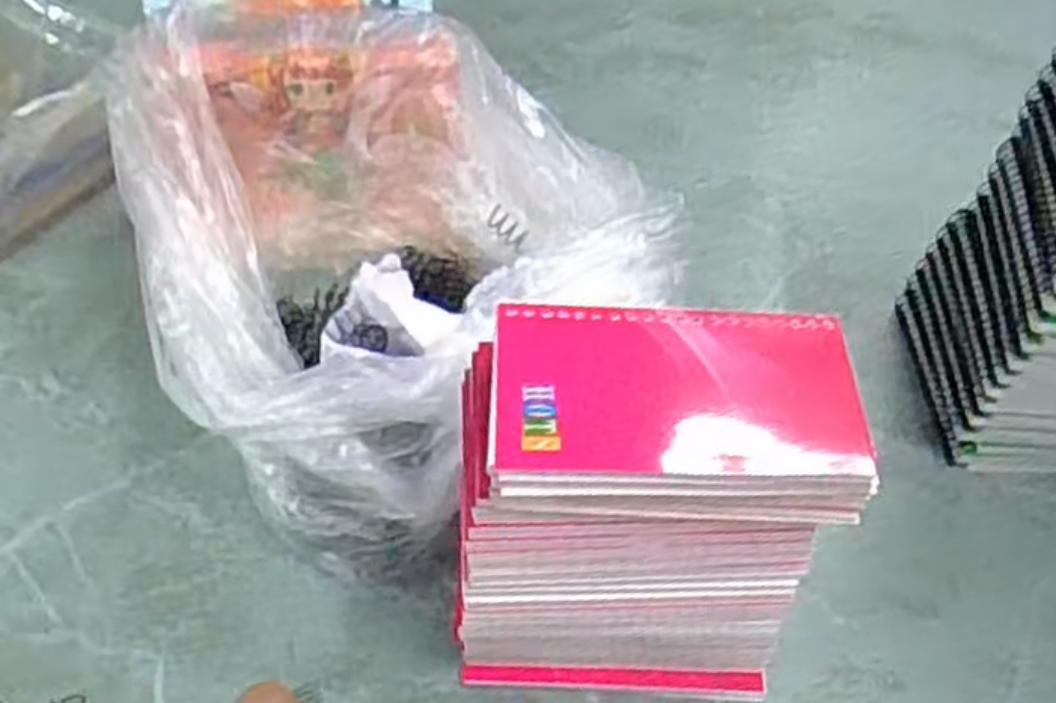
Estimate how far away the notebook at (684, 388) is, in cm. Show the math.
Opposite edges: (492, 398), (863, 406)
Actual size ≈ 13.1 cm
Size in pixels = sqrt((863 - 492)^2 + (406 - 398)^2) = 371 px
Focal length ≈ 1060 px
Distance = focal length * actual size / size in pixels = 1060 * 13.1 / 371 = 37.4 cm
